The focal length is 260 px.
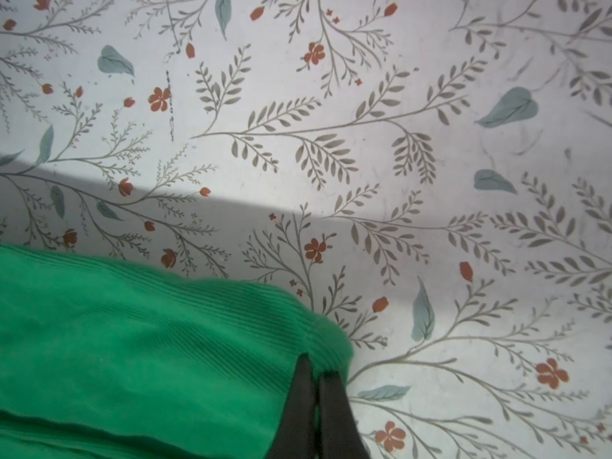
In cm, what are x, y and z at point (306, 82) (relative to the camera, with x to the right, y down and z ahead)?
(0.1, -8.6, 15.8)

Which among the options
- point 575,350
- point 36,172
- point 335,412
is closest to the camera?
point 335,412

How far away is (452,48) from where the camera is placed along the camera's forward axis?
0.142 meters

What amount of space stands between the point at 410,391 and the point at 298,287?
0.270 ft

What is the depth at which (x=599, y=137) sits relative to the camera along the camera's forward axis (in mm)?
127

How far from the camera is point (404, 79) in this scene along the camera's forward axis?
0.147 meters

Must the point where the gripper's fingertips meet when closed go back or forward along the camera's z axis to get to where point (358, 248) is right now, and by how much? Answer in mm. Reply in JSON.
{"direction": "forward", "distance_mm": 54}

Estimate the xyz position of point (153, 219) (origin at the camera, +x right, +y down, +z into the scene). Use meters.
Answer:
(-0.100, -0.006, 0.175)

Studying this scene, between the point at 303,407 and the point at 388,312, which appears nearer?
the point at 303,407

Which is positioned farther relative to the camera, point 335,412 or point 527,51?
point 527,51

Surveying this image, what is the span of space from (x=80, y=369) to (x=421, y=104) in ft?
0.850

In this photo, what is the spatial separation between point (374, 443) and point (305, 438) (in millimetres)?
116

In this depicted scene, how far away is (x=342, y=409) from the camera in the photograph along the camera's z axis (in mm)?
67

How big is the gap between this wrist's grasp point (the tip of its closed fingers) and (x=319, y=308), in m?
0.058

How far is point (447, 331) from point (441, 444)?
5.7 centimetres

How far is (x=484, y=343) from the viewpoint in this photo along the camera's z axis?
136mm

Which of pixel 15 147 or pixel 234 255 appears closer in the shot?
pixel 234 255

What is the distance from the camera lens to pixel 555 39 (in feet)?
0.433

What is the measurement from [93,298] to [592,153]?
0.283 m

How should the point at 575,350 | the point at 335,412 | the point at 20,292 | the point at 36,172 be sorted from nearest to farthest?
the point at 335,412, the point at 575,350, the point at 20,292, the point at 36,172

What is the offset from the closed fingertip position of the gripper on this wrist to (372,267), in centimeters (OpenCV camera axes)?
(3.5, -2.8, 5.2)

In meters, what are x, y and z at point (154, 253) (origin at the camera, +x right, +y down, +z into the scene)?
(-0.099, 0.015, 0.174)

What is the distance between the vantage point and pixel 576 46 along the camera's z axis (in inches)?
5.11

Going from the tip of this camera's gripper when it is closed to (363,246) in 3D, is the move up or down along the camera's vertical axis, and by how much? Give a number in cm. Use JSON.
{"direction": "up", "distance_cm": 3.9}

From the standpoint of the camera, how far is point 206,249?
0.550 feet

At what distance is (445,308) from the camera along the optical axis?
0.140 meters

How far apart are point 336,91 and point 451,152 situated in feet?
0.248
